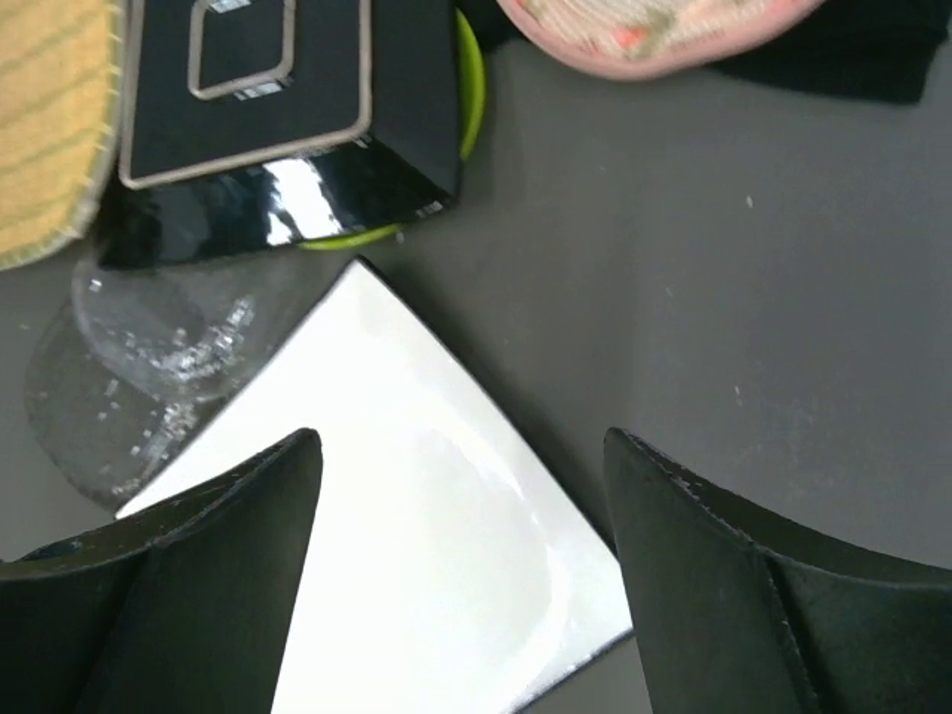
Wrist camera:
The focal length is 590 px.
Check whether the black cloth at pixel 857,48 lies right of the TCP.
yes
The yellow woven plate at pixel 61,45, left of the hand or right of it?
Pretty sure it's left.
Along the gripper's forward direction, how far do the fingertips have left to the black cloth at pixel 857,48?
Approximately 16.4cm.
I need the approach-axis distance from the fingertips to the yellow woven plate at pixel 61,45.
That'd be 28.8cm.
